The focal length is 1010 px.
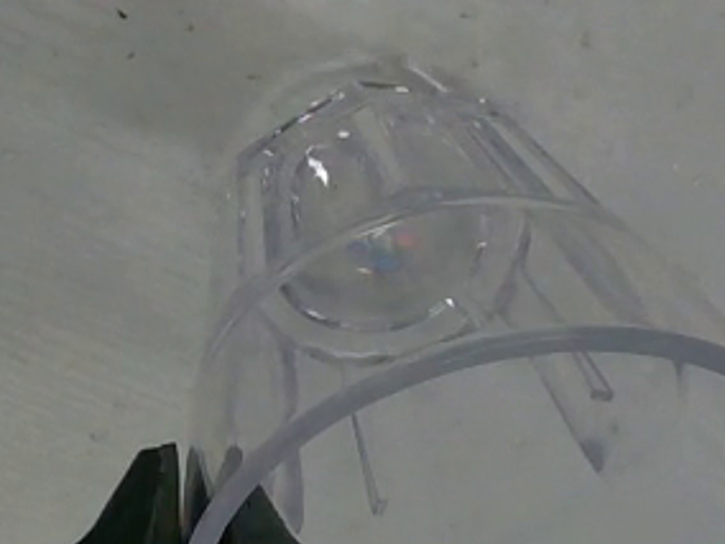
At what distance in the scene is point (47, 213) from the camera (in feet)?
0.67

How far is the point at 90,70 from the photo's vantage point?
189mm

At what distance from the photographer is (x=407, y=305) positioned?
211mm

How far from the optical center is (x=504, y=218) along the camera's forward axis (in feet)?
0.69

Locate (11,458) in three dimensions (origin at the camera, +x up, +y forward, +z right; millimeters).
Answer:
(-47, 241, -88)

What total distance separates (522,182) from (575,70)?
0.02 m

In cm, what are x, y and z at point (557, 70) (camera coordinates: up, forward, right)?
(3.8, 20.1, 3.6)

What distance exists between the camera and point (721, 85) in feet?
0.68

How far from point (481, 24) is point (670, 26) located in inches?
1.39

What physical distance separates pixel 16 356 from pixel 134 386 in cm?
2.8

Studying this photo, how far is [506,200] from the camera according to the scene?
0.21 metres

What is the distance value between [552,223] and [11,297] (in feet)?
0.38

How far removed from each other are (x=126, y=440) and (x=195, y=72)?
0.10 metres

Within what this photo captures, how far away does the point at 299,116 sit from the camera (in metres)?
0.20

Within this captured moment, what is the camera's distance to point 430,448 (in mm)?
249

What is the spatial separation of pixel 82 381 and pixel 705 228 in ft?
0.47

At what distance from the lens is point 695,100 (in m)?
0.21

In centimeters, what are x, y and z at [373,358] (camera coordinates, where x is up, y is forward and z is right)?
(-1.8, 20.9, 0.2)
